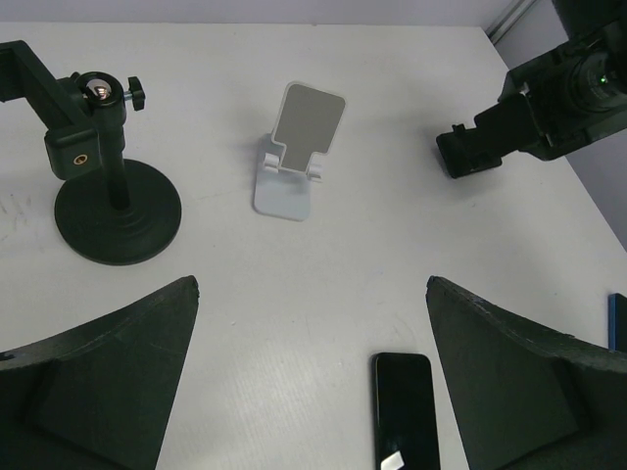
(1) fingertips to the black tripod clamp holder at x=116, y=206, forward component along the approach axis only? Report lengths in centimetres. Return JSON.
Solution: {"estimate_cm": 17}
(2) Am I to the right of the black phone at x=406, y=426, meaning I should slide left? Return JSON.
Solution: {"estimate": false}
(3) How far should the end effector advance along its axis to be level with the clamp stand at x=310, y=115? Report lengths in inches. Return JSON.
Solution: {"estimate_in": 10}
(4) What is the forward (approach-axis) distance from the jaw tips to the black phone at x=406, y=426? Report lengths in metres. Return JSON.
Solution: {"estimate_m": 0.02}
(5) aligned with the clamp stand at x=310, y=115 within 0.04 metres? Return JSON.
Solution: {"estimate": false}
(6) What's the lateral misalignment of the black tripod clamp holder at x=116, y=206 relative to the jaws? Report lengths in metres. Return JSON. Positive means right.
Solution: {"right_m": -0.18}
